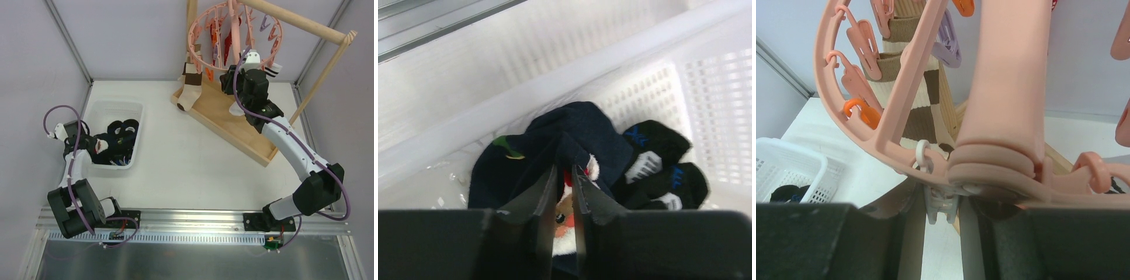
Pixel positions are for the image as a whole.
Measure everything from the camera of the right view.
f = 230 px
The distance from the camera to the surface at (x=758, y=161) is 56.6 cm.
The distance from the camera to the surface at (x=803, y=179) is 59.2 cm.
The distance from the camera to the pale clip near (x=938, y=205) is 12.2 cm.
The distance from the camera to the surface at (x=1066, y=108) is 53.1 cm.
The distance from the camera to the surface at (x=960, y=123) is 55.5 cm.
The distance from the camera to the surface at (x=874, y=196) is 52.6 cm.
